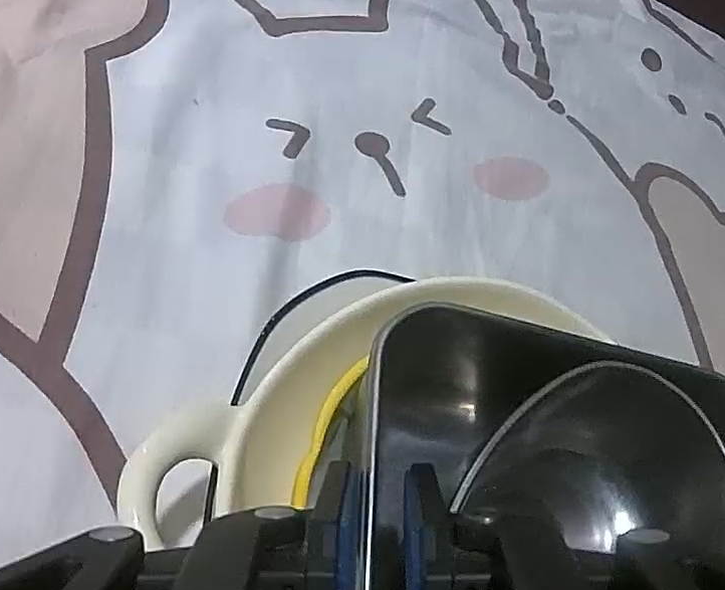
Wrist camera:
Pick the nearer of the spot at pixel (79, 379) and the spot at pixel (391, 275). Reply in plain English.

The spot at pixel (79, 379).

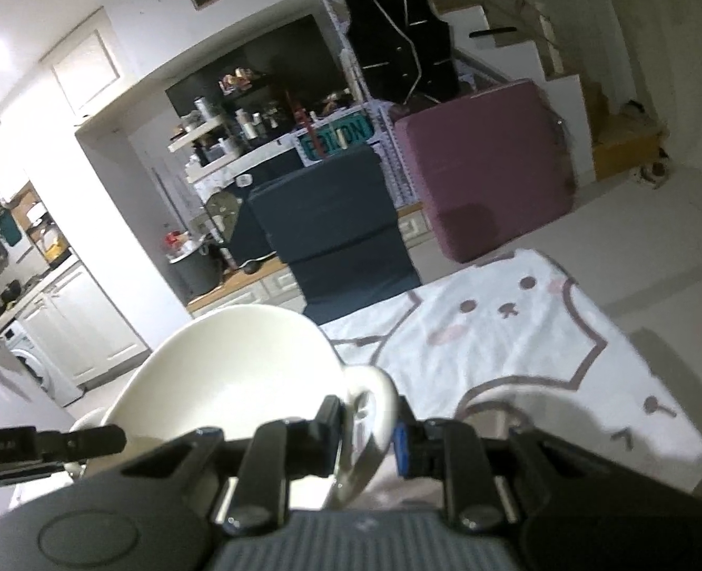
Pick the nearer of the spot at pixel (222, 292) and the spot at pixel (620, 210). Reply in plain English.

The spot at pixel (620, 210).

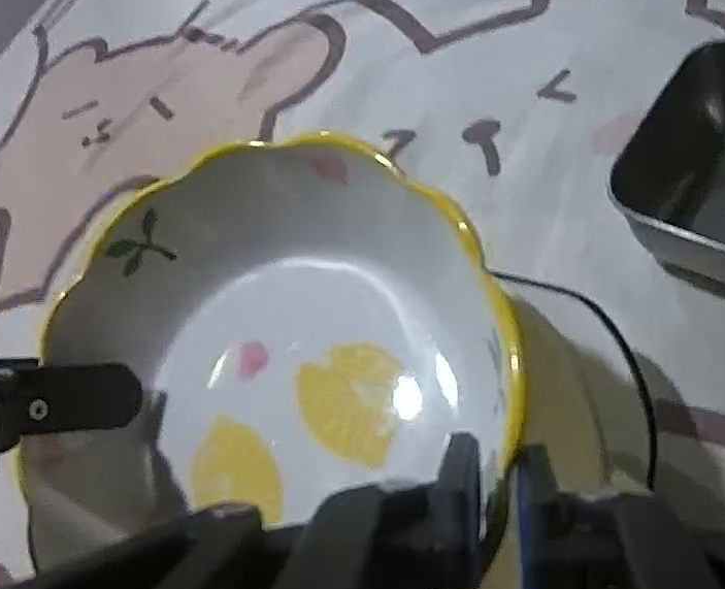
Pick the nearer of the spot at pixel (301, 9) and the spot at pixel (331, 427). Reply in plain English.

The spot at pixel (331, 427).

